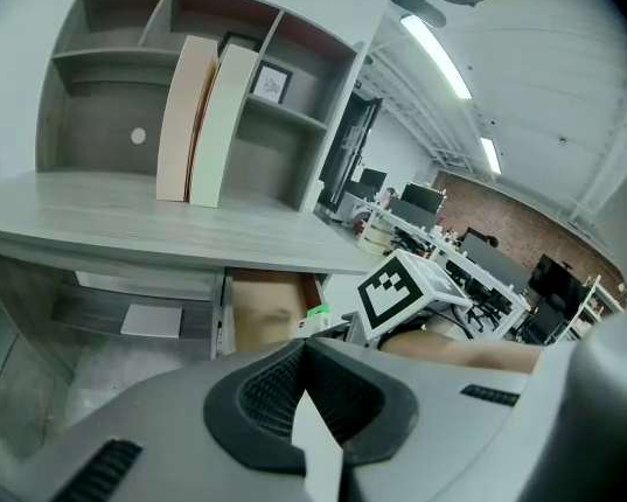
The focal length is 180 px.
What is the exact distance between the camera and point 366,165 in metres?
3.386

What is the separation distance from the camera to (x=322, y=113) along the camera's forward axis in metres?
0.509

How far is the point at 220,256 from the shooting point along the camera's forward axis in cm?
21.1

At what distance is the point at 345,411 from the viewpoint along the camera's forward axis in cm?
6.9

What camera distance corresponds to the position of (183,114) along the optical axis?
22.9 centimetres

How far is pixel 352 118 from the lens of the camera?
3.021 meters

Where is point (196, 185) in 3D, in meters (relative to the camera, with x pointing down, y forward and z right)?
(-0.136, 0.304, -0.235)

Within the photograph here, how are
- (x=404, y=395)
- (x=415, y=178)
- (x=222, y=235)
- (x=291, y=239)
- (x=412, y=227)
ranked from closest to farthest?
1. (x=404, y=395)
2. (x=222, y=235)
3. (x=291, y=239)
4. (x=412, y=227)
5. (x=415, y=178)

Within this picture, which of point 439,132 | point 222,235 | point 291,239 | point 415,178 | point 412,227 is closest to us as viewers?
point 222,235

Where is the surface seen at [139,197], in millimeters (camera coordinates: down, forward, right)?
(-110, 254, -346)

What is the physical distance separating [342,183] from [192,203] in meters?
3.226

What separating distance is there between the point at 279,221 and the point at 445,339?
386 mm

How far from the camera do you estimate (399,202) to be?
2456mm

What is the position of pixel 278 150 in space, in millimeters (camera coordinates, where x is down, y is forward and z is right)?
(-353, 560, -118)

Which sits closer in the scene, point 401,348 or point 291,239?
point 401,348

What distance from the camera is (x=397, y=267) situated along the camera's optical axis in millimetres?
151

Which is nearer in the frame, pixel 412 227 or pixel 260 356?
pixel 260 356

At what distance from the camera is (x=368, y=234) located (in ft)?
9.850

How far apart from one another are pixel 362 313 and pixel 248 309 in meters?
0.248

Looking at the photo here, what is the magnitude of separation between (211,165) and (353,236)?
338.6cm

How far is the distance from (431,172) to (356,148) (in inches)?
108.51

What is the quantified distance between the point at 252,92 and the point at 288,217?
0.410 meters

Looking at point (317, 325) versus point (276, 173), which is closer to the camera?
point (317, 325)
